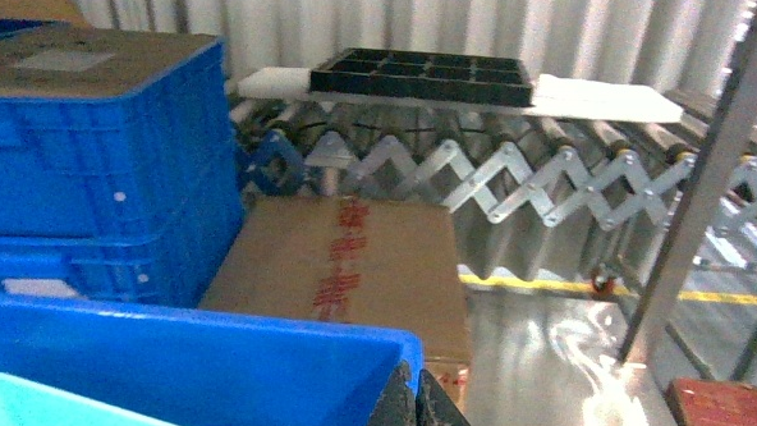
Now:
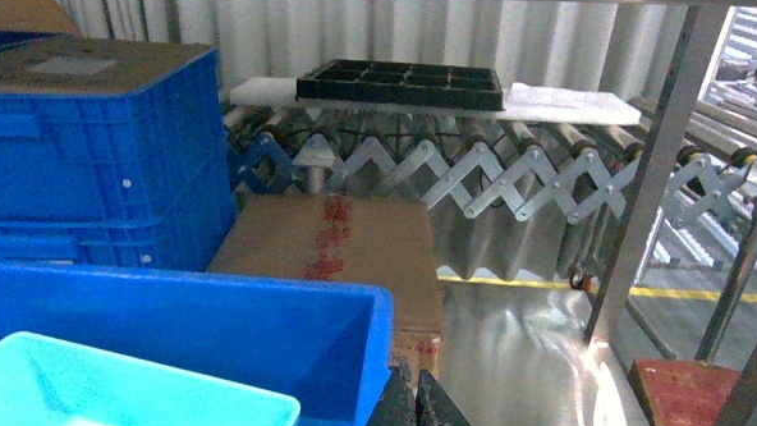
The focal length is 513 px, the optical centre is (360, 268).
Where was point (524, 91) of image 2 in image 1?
[553, 84]
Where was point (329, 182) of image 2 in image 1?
[344, 183]
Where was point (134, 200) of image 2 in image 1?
[128, 214]
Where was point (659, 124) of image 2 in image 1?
[715, 129]
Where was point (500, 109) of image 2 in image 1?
[529, 105]
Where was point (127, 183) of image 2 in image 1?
[120, 196]
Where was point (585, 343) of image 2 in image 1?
[619, 363]
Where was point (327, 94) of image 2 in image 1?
[342, 87]
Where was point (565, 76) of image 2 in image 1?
[596, 66]
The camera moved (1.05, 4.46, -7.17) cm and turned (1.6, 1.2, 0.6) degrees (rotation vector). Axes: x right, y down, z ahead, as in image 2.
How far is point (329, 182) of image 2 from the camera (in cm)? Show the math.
Match in image 1: (344, 183)
Lens distortion: small
Without the rotation = (344, 183) rotated by (-1.6, -1.2, -0.6) degrees = (333, 198)
Shift in y = 198 − 182 = 16 px
Pixels from centre = 198 − 268 = -70 px
Depth = (focal length × move down − pixels from centre × move ahead) ÷ shift = (513 × 4.46 − (-70) × (-7.17)) ÷ 16 = (2287.98 − 501.9) ÷ 16 = 1786.08 ÷ 16 = 111.6 cm
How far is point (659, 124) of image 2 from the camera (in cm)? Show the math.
Match in image 1: (715, 129)
Lens distortion: small
Without the rotation = (715, 129) rotated by (-1.6, -1.2, -0.6) degrees = (696, 143)
Shift in x = 696 − 659 = 37 px
Pixels from centre = 696 − 360 = 336 px
Depth = (focal length × move right − pixels from centre × move ahead) ÷ shift = (513 × 1.05 − 336 × (-7.17)) ÷ 37 = (538.65 − (-2409.12)) ÷ 37 = 2947.77 ÷ 37 = 79.7 cm
